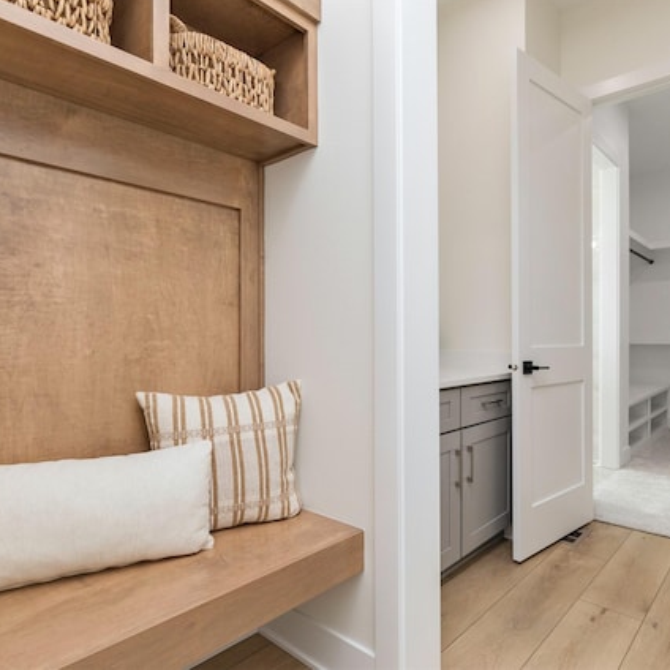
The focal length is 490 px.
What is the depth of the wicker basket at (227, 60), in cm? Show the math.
Endpoints: (169, 41), (274, 96)
Real size ≈ 32.3 cm
Apparent size = √((274 - 169)² + (96 - 41)²) = 119 px
Depth = focal length × real size / apparent size = 490 × 32.3 / 119 = 133.0 cm
